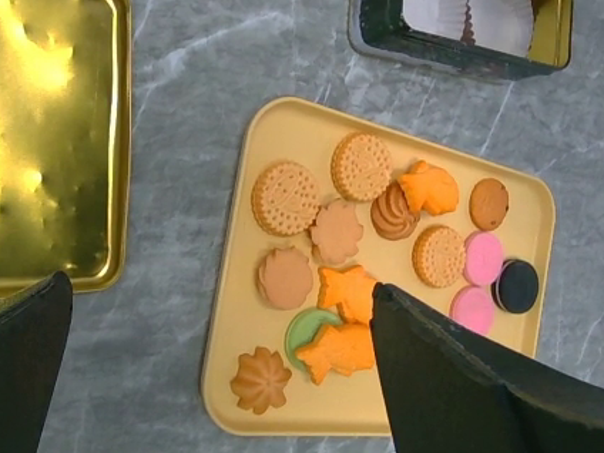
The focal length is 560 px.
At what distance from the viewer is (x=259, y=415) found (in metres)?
0.370

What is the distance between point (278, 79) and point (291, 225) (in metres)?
0.099

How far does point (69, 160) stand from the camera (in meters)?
0.299

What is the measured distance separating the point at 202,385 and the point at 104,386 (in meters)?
0.060

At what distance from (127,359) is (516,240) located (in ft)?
1.128

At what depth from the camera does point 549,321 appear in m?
0.536

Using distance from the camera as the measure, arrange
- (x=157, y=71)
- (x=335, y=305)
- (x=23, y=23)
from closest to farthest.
(x=23, y=23) < (x=157, y=71) < (x=335, y=305)

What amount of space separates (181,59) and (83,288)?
0.491ft

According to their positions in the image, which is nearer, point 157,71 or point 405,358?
point 405,358

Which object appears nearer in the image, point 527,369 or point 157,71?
point 527,369

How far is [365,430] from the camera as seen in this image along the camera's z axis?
41.5 centimetres

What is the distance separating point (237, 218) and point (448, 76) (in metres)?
0.218

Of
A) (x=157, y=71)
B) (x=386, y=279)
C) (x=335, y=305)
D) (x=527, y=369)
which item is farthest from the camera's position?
(x=386, y=279)

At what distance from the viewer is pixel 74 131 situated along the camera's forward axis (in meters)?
0.300

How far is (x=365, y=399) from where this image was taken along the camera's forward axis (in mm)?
420

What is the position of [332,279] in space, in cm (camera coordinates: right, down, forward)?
(2.0, 3.7, 38.8)

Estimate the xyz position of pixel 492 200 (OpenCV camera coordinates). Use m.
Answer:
(0.154, -0.022, 0.475)

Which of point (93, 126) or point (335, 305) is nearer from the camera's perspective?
point (93, 126)

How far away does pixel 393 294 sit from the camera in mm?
135

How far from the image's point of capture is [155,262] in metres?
0.332

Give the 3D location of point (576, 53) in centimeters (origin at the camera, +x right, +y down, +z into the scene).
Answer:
(25.2, -16.0, 54.2)

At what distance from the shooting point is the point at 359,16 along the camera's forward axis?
0.393 meters

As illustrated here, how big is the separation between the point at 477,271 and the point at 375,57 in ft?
0.624
